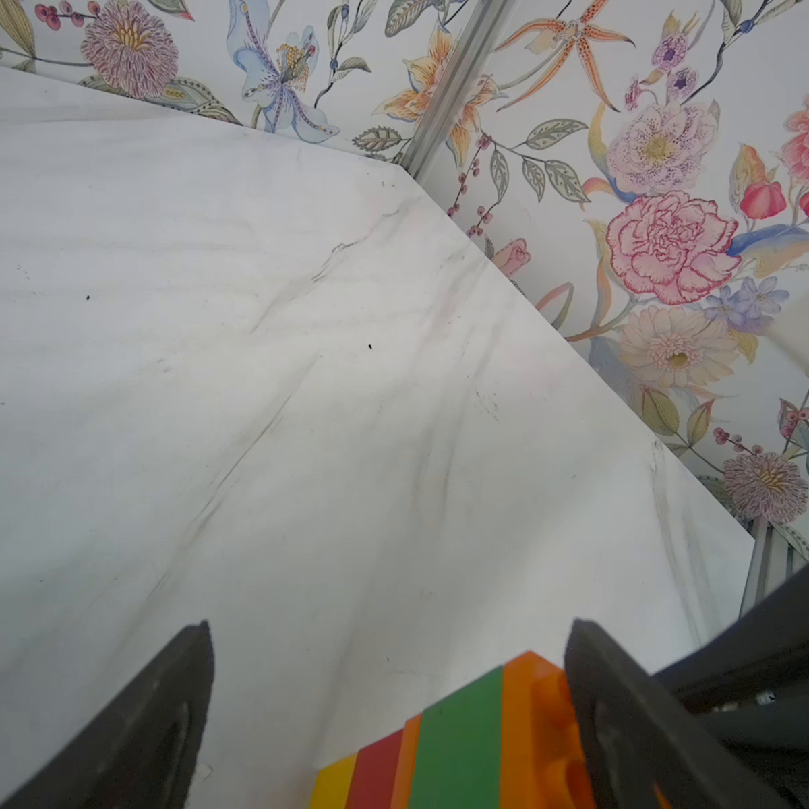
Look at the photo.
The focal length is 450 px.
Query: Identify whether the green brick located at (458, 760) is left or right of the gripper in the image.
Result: right
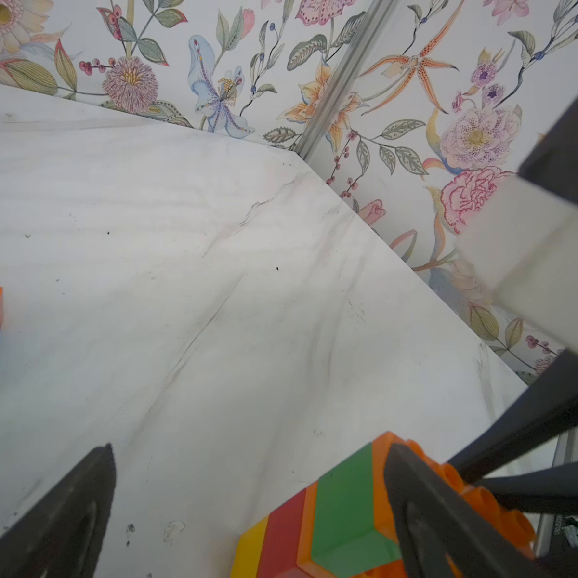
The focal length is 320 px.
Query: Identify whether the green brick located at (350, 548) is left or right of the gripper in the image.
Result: right
